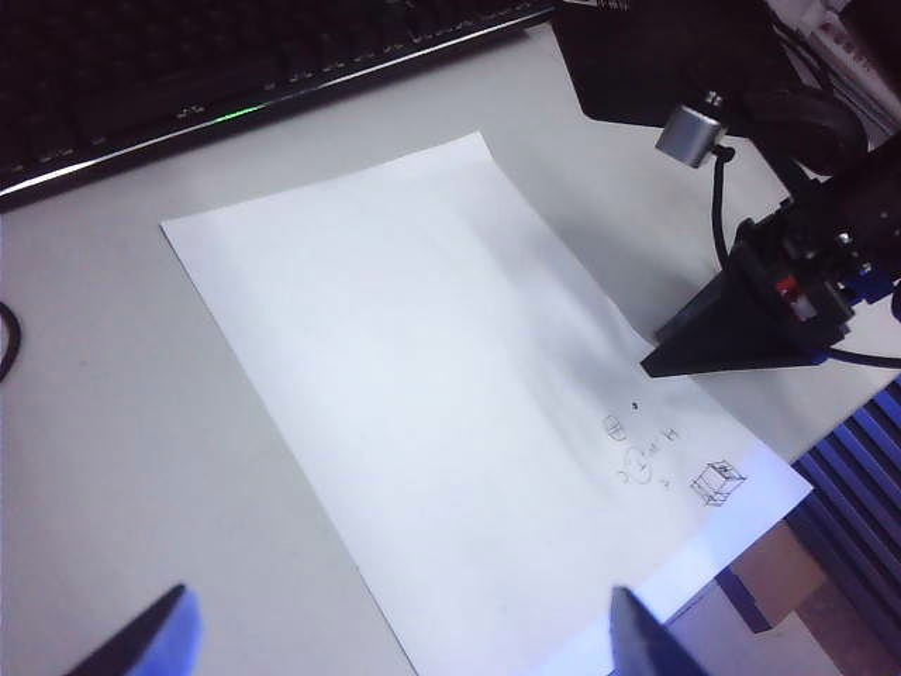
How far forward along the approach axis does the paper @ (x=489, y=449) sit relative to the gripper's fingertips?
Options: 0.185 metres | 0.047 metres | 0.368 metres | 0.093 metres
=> 0.185 metres
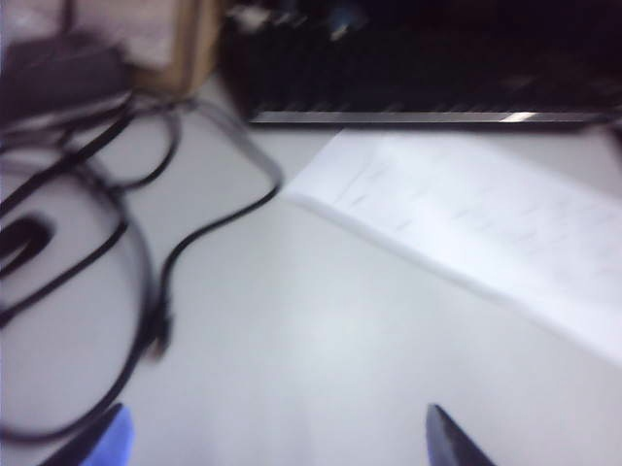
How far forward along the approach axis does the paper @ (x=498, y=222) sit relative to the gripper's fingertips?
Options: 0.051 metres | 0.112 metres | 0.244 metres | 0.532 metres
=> 0.244 metres
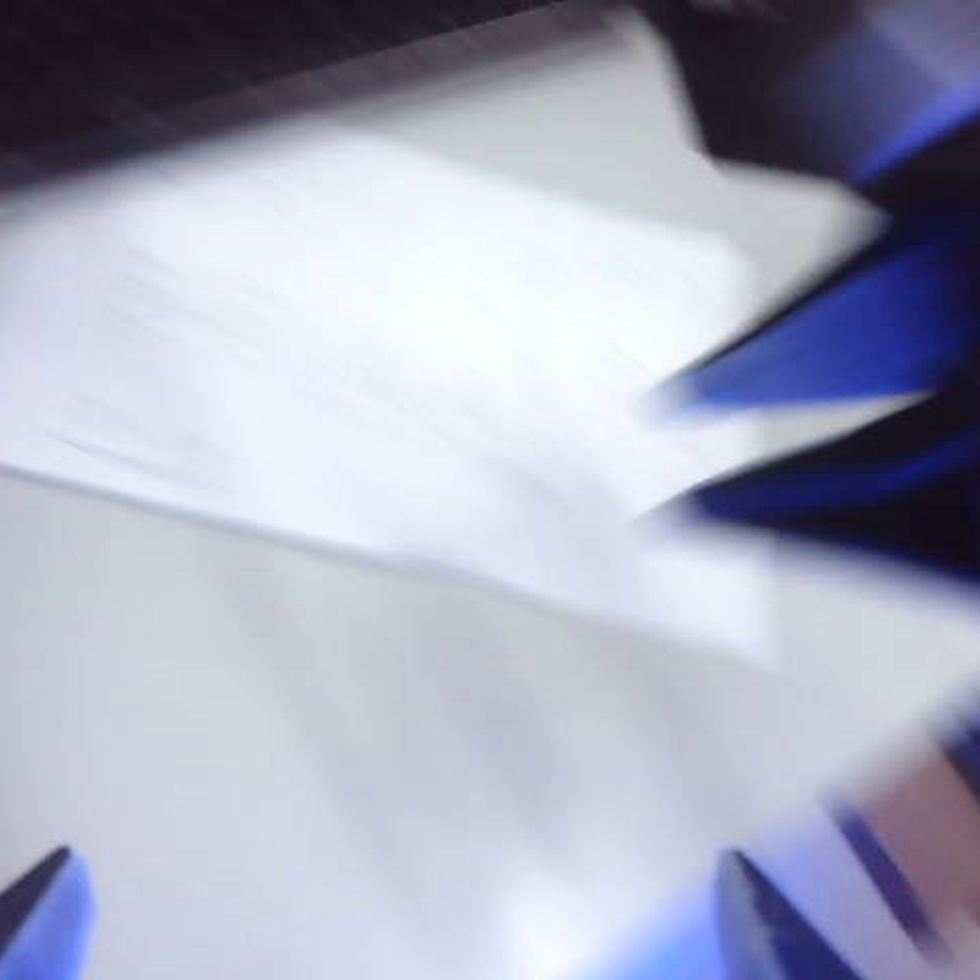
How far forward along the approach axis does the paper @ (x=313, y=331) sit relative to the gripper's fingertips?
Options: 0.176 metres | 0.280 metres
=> 0.280 metres
